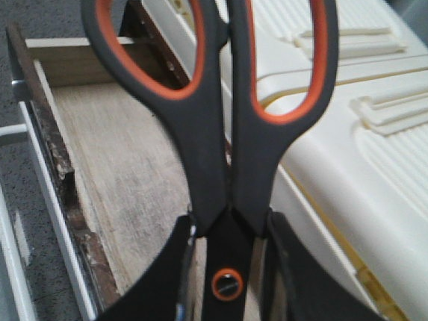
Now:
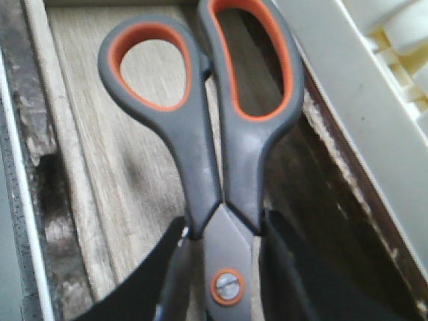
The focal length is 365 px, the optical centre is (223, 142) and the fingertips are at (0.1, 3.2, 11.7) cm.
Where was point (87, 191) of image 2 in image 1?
[87, 197]
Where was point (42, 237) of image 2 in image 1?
[66, 220]
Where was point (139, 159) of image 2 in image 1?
[116, 183]
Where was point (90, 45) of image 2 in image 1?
[77, 111]
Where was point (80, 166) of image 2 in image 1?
[82, 184]
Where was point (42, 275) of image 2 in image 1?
[69, 239]
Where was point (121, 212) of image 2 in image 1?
[106, 217]
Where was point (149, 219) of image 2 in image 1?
[126, 221]
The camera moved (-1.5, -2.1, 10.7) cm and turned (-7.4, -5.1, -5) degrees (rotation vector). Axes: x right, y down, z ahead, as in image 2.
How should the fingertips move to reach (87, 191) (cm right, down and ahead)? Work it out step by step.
Match in image 1: (87, 197)
Lens distortion: small
Corrected for the turn = (87, 197) rotated by (7.4, 5.1, 5) degrees = (122, 138)
Shift in y = 138 - 191 = -53 px
Pixels from centre = 138 - 142 = -4 px
Depth = (focal length × move down - pixels from centre × move ahead) / shift = (365 × (-2.1) - (-4) × 10.7) / (-53) = (-766.5 - (-42.8)) / (-53) = -723.7 / (-53) = 13.7 cm
Right of the camera = (x - centre x) × depth / focal length = (87 - 223) × 13.7 / 365 = -5.1 cm
Down from the camera = (y - centre y) × depth / focal length = (191 - 142) × 13.7 / 365 = 1.8 cm
From the fingertips = (right, down, depth) - fingertips = (-5.1, 1.8, 13.7) - (0.1, 3.2, 11.7) = (-5.2, -1.4, 2.0) cm
Would the fingertips close on that exact spot? no
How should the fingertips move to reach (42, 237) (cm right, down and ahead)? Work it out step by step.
Match in image 1: (66, 220)
Lens distortion: small
Corrected for the turn = (66, 220) rotated by (7.4, 5.1, 5) degrees = (102, 158)
Shift in y = 158 - 237 = -79 px
Pixels from centre = 158 - 142 = 16 px
Depth = (focal length × move down - pixels from centre × move ahead) / shift = (365 × (-2.1) - 16 × 10.7) / (-79) = (-766.5 - 171.2) / (-79) = -937.7 / (-79) = 11.9 cm
Right of the camera = (x - centre x) × depth / focal length = (42 - 223) × 11.9 / 365 = -5.9 cm
Down from the camera = (y - centre y) × depth / focal length = (237 - 142) × 11.9 / 365 = 3.1 cm
From the fingertips = (right, down, depth) - fingertips = (-5.9, 3.1, 11.9) - (0.1, 3.2, 11.7) = (-6.0, -0.1, 0.2) cm
Would the fingertips close on that exact spot? no
